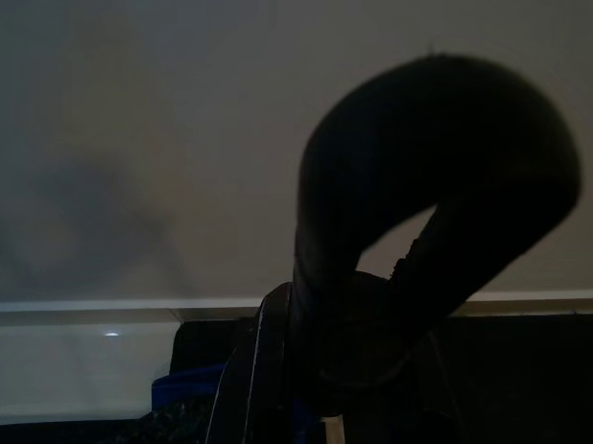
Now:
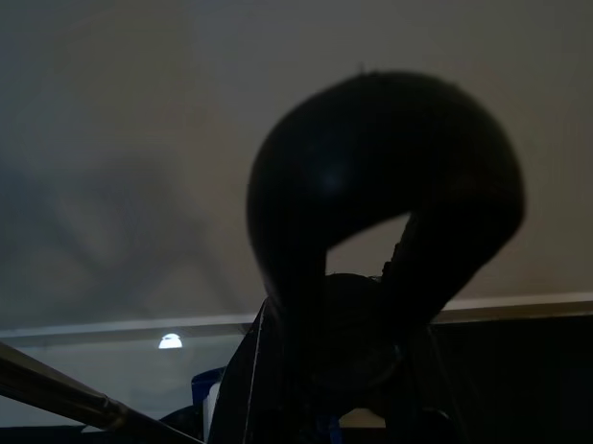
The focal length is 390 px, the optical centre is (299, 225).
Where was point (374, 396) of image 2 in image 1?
on the gripper
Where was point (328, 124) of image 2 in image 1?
on the gripper
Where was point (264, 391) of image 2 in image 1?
on the gripper
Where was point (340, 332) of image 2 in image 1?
on the gripper
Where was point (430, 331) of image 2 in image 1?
on the gripper
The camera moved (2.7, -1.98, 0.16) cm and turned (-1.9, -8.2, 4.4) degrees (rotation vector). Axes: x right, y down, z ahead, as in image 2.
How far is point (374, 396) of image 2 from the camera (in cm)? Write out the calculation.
Same point in image 1: it moves with the camera, so can't triangulate
Estimated depth ≈ 7.2 cm
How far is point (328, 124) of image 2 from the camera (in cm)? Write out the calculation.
Same point in image 1: it moves with the camera, so can't triangulate
Estimated depth ≈ 3.8 cm
